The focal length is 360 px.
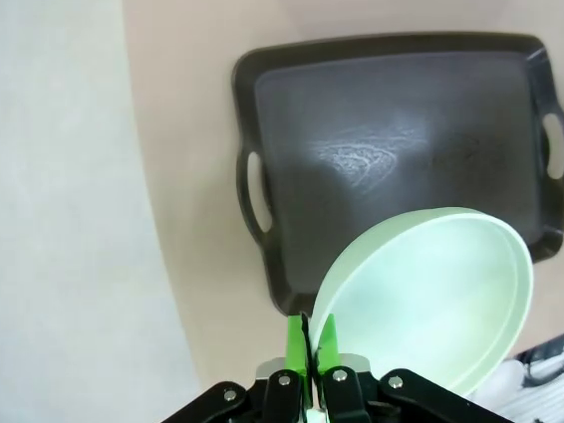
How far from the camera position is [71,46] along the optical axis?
0.358m

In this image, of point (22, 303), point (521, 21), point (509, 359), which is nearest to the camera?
point (521, 21)

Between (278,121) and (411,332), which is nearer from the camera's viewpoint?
(411,332)

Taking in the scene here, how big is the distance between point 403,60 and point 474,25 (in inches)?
4.61

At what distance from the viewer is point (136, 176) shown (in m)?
0.385

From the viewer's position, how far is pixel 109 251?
40.1 centimetres

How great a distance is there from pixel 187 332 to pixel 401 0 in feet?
1.547

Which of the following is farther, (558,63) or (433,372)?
(558,63)

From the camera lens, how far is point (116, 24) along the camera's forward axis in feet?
1.163

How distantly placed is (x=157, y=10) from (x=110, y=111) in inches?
5.10

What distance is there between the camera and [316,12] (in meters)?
0.355

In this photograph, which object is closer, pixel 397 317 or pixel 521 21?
pixel 397 317

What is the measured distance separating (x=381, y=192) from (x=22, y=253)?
47.0 cm

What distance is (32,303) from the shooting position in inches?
16.36

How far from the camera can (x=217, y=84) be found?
14.54 inches

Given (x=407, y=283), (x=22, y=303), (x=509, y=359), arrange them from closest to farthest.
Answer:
(x=407, y=283)
(x=22, y=303)
(x=509, y=359)

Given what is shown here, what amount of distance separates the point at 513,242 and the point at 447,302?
0.153 ft

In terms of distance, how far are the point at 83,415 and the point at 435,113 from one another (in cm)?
65.9

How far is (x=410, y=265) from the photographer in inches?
6.16

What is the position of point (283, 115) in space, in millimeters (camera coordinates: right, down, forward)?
(1, -101, 372)

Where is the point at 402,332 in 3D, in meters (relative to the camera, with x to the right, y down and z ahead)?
(0.061, 0.062, 0.172)

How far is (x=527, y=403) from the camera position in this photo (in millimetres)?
630

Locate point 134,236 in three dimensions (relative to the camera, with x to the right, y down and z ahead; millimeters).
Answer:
(-172, 29, 397)
